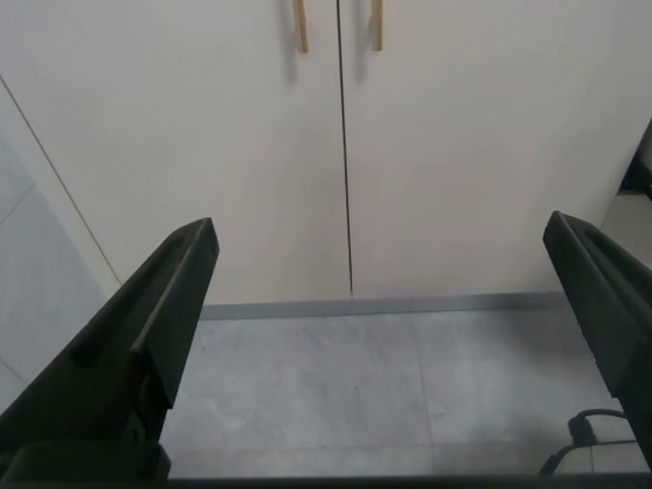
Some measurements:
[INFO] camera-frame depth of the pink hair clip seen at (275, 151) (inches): not visible
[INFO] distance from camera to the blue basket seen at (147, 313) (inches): blue basket not visible
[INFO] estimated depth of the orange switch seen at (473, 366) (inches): not in frame
